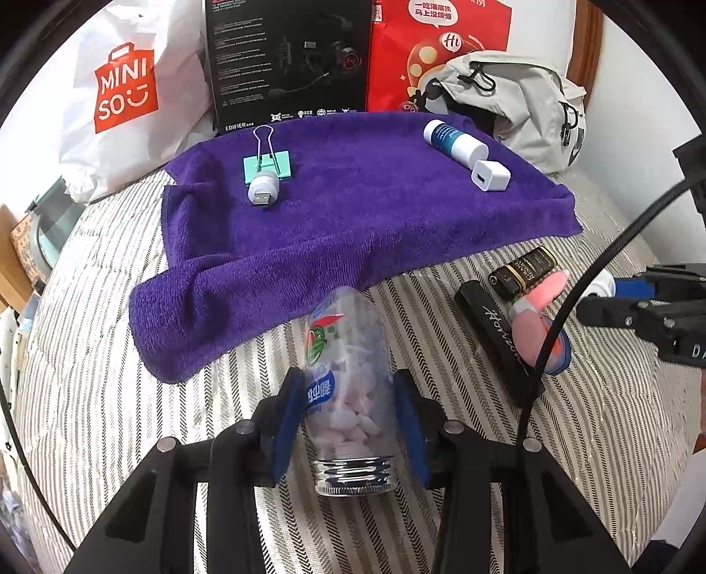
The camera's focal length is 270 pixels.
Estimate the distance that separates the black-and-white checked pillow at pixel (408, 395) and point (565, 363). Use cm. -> I can't find the black-and-white checked pillow in this picture.
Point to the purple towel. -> (353, 212)
